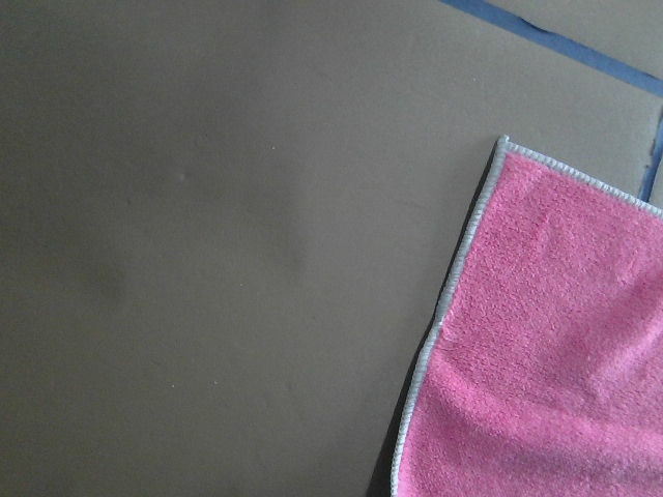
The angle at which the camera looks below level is 78 degrees.
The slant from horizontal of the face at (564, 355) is 7 degrees.
